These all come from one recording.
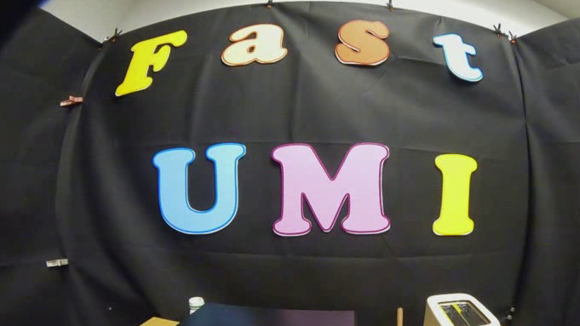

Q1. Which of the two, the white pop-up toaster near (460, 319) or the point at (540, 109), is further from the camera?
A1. point at (540, 109)

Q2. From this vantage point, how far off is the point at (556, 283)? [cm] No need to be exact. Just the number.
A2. 56

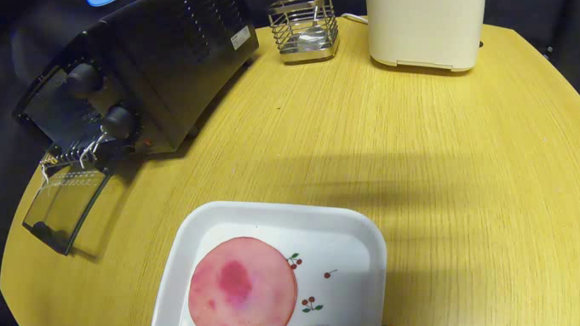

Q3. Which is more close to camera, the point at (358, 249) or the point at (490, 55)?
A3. point at (358, 249)

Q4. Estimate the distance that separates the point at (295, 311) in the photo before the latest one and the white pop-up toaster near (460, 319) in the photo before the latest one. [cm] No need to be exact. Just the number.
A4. 32

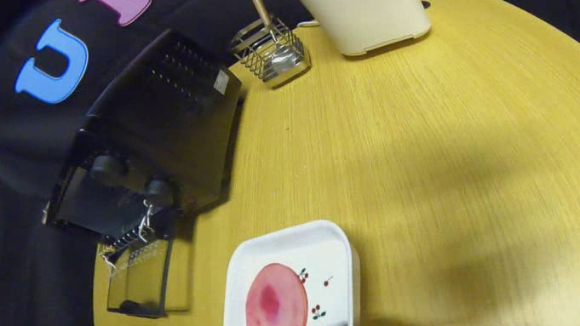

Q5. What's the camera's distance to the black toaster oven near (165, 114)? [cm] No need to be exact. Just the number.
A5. 29

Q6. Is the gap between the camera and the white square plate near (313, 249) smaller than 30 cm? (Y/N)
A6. Y

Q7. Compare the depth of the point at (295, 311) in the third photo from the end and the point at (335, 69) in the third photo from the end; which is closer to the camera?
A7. point at (295, 311) in the third photo from the end

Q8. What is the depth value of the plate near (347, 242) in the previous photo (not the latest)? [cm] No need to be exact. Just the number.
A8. 17

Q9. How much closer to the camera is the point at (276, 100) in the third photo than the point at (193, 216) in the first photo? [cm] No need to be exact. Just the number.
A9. 49

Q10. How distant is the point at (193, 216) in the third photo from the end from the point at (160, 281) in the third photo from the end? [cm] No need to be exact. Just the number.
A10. 30

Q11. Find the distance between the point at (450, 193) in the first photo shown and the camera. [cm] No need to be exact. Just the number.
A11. 81

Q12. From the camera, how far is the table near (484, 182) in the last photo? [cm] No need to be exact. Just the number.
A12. 16

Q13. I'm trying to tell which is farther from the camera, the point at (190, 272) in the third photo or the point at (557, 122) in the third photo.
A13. point at (190, 272) in the third photo

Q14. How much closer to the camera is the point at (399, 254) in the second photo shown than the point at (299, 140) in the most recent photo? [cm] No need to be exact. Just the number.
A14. 14

